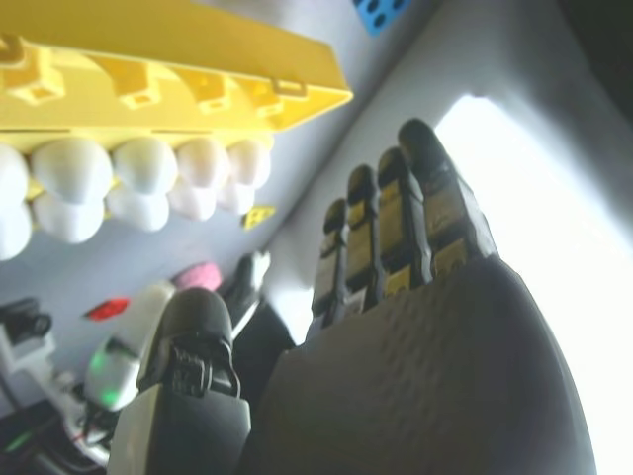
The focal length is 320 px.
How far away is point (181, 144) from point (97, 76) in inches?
2.44

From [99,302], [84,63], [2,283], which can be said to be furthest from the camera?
[99,302]

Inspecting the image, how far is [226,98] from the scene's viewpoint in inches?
7.18

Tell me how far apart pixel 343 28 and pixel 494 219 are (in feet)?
0.74

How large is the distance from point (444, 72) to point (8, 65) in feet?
1.04

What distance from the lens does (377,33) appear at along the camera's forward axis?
0.912ft

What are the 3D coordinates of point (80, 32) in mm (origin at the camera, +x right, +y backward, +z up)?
(-89, -109, 75)

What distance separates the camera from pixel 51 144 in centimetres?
16.9

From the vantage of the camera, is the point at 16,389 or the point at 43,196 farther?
the point at 16,389

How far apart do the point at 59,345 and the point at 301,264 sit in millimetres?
328

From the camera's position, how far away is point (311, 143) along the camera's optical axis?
0.37m

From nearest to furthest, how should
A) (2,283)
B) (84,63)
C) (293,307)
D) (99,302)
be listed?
(84,63)
(2,283)
(99,302)
(293,307)

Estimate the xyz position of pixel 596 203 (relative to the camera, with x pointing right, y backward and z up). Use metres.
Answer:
(0.227, -0.276, 0.038)

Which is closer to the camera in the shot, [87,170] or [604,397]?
[87,170]

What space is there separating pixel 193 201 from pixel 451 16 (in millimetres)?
284

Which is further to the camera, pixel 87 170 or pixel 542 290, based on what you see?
pixel 542 290

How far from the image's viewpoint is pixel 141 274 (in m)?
0.38

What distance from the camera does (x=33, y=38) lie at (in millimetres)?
98

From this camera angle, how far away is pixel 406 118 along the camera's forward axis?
0.34 meters

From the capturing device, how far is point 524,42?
27.0 cm

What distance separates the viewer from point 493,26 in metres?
0.28

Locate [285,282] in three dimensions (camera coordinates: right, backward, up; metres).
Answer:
(-0.083, -0.530, -0.060)

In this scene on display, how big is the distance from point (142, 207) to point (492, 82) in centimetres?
30.4
